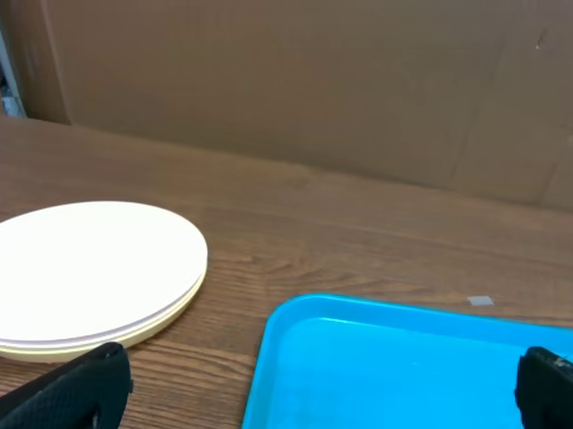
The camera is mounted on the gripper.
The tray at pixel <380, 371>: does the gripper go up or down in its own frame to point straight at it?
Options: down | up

down

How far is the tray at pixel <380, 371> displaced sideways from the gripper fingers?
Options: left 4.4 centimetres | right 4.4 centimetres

right 4.4 centimetres

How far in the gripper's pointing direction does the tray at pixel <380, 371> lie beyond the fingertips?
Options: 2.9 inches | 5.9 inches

5.9 inches

